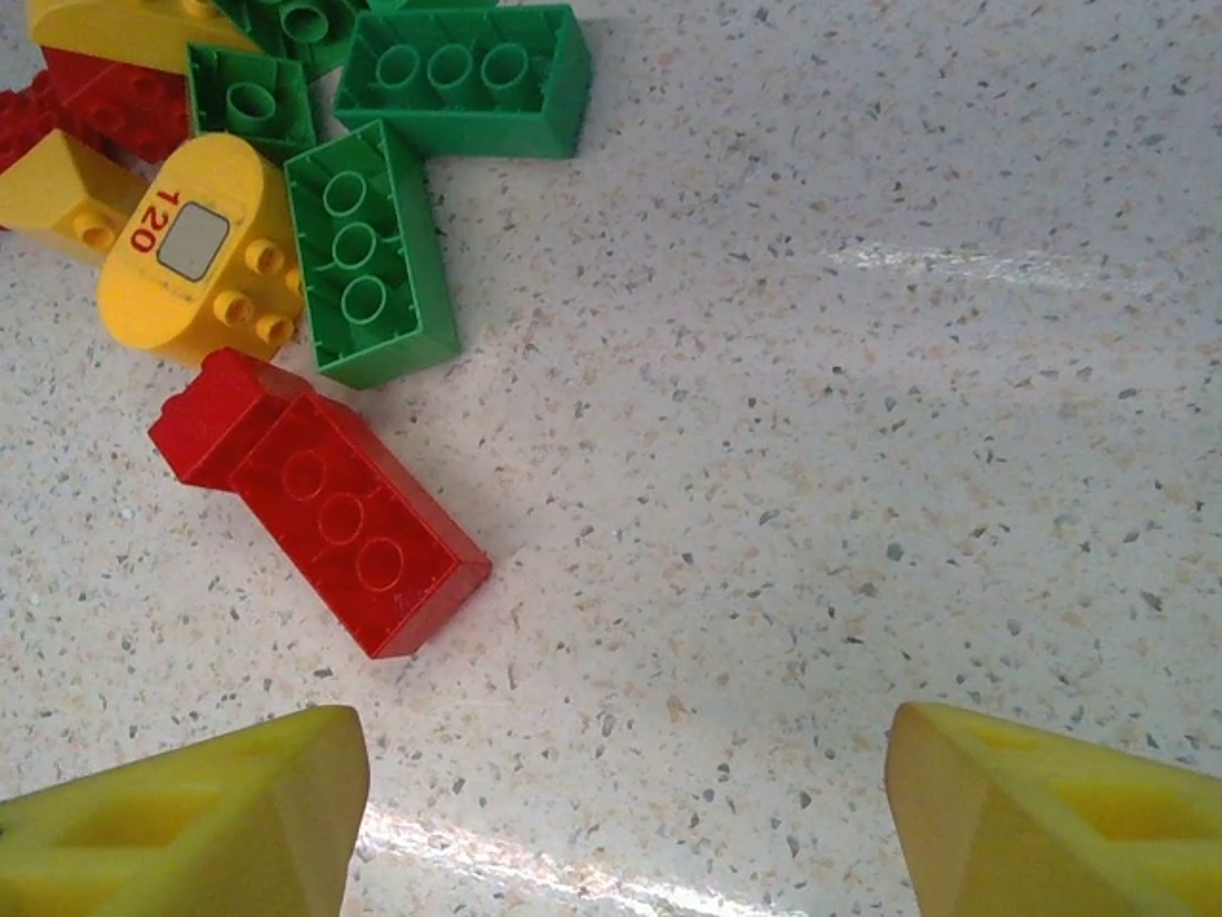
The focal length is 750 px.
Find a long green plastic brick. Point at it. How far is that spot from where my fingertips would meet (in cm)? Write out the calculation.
Where the fingertips would meet: at (624, 743), depth ≈ 9.3 cm
Long green plastic brick: at (464, 81), depth ≈ 19.3 cm
Ahead = object depth - fingertip depth = 19.3 - 9.3 = 10.0 cm
Right of the fingertips ≈ -4.0 cm
Down from the fingertips ≈ -13.5 cm
Distance = sqrt(ahead^2 + right^2 + down^2) = sqrt(10.0^2 + (-4.0)^2 + (-13.5)^2) = 17.3 cm
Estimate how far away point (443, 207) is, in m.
0.214
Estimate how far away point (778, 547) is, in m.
0.173
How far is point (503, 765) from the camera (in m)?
0.182
